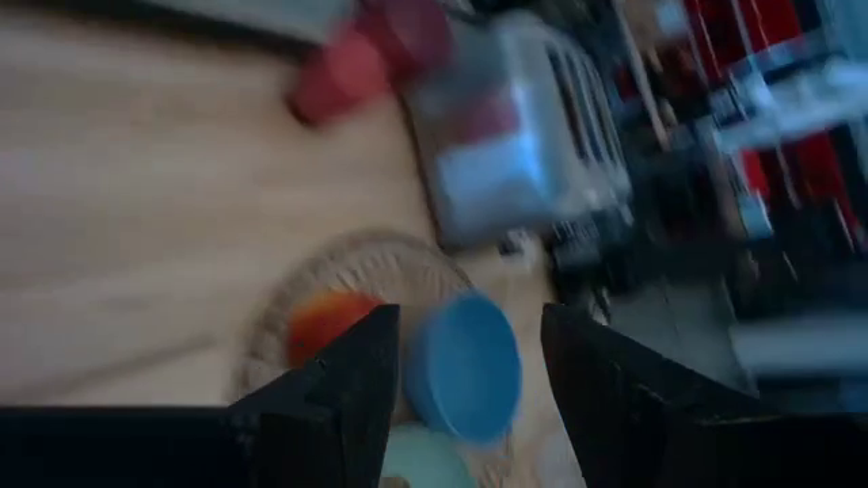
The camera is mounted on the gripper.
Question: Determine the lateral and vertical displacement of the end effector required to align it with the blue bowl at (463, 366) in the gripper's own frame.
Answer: Move 18 mm right and 238 mm down.

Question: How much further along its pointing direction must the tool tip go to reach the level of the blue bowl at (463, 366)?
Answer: Around 321 mm forward.

